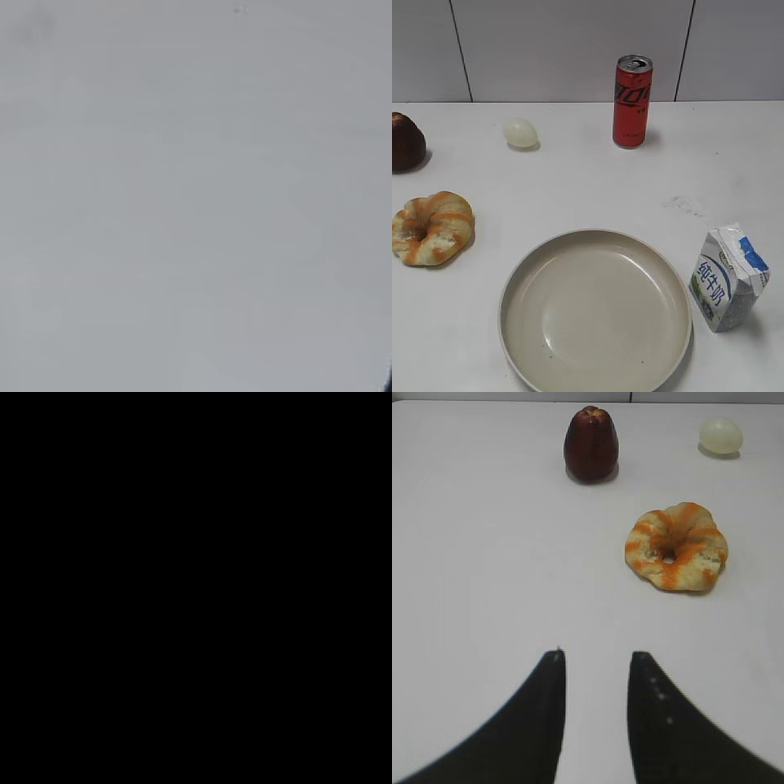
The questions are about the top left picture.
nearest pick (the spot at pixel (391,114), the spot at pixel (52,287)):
spot at pixel (52,287)
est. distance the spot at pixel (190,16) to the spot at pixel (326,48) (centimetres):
7.7
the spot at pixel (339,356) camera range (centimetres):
39.1
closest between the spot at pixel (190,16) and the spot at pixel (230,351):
spot at pixel (230,351)
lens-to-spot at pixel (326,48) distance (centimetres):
52.4
